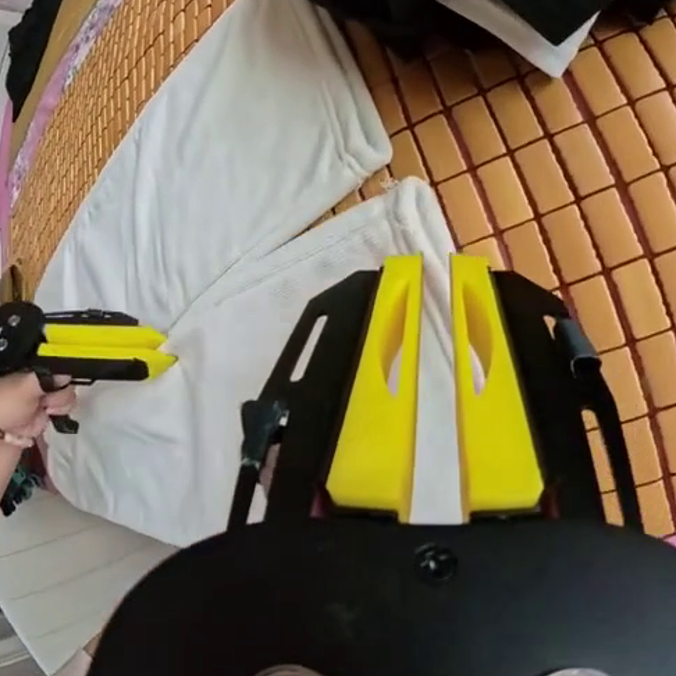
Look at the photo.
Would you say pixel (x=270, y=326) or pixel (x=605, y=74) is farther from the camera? pixel (x=270, y=326)
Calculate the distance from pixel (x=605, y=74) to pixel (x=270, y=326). 10.7 inches
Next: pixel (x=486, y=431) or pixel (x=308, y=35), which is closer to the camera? pixel (x=486, y=431)
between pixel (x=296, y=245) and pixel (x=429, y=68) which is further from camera pixel (x=296, y=245)
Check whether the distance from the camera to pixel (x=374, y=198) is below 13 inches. yes
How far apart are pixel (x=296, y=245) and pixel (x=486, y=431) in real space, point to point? 8.8 inches
